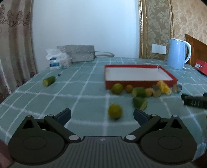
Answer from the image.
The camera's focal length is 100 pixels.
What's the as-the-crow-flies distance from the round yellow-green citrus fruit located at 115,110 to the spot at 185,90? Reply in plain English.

Around 35.2 centimeters.

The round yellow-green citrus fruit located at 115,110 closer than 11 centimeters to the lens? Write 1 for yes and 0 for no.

0

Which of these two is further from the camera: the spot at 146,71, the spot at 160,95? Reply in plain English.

The spot at 146,71 sits farther back.

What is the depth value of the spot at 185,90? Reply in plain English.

About 30.7 centimeters.

